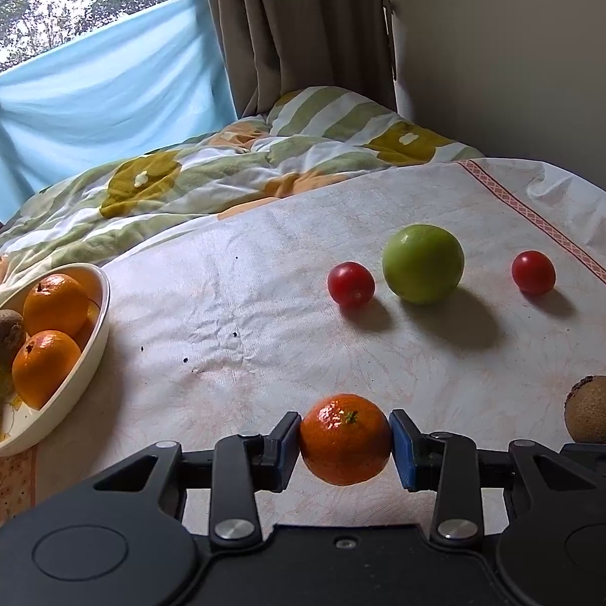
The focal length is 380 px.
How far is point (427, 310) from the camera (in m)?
0.245
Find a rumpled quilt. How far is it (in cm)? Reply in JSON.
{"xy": [200, 181], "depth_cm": 78.1}
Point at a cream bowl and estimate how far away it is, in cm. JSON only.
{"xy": [73, 389], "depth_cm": 19.3}
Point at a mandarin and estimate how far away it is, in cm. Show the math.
Position in the image: (345, 445)
Opposite edges: (300, 448), (390, 430)
Size in the image = sqrt((390 - 300)^2 + (448 - 430)^2) = 92 px
Actual size: about 3.2 cm
Depth = focal length * actual size / size in the image = 380 * 3.2 / 92 = 13.2 cm
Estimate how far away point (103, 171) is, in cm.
90.6
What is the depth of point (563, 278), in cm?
25.6
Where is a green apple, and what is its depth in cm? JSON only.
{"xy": [423, 270], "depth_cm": 22.5}
